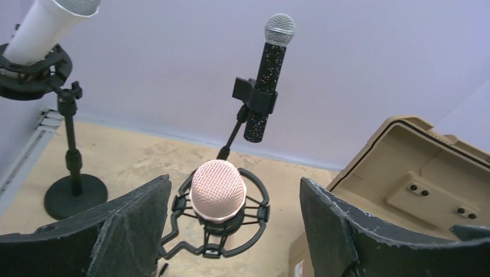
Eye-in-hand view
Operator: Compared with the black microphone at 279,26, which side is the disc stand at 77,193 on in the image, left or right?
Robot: left
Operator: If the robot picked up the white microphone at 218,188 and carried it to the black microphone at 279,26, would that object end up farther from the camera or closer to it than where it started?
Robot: farther
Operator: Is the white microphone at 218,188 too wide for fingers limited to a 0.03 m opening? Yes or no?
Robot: yes
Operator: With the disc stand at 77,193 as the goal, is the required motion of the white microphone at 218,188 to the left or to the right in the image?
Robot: left
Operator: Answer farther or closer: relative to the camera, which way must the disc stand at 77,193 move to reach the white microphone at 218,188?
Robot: closer
